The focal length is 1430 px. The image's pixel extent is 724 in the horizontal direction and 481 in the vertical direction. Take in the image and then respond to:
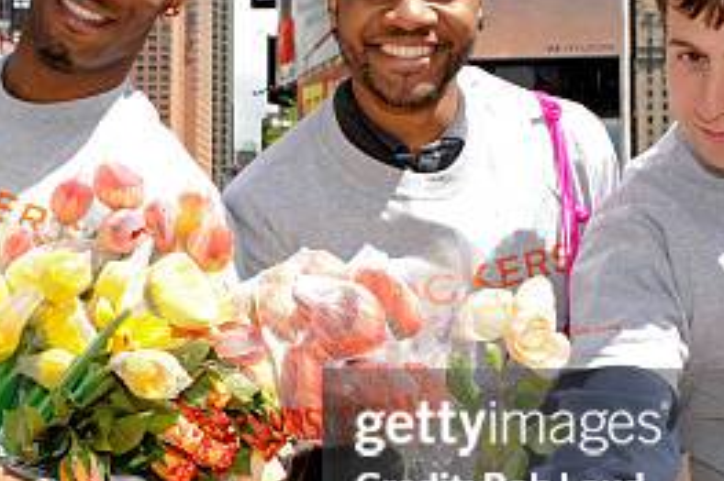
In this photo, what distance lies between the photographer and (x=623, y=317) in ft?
6.24

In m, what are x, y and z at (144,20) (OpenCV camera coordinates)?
(-0.36, -0.37, 2.36)

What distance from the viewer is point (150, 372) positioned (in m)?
1.39

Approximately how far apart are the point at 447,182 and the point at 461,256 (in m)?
0.13

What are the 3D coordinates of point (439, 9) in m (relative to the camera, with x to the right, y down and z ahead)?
(0.12, -0.37, 2.35)

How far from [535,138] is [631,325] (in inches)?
23.6

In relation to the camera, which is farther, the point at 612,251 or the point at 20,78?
the point at 20,78

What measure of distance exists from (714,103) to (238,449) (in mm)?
847

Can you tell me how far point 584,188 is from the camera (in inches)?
94.3

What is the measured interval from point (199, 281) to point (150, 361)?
106mm

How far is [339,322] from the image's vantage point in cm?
145

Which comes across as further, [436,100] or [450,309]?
[436,100]

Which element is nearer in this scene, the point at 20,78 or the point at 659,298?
the point at 659,298

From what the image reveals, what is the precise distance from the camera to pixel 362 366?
4.86ft

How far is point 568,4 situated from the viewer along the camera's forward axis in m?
29.7

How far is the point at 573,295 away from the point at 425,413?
0.58m

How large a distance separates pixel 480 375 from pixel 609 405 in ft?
1.01

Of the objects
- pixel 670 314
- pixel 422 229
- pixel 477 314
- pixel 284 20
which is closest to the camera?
pixel 477 314

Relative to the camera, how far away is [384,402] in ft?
4.91

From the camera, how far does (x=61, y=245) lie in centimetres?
152

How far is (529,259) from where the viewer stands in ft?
7.45

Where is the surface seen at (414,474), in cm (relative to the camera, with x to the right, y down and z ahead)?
(5, 24, 151)

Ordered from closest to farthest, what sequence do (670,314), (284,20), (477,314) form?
(477,314)
(670,314)
(284,20)
